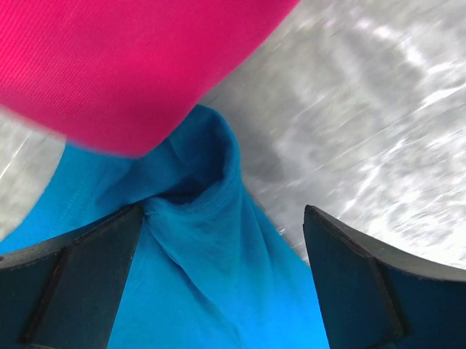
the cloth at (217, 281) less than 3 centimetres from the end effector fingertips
no

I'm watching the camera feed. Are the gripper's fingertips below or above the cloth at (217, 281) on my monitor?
above

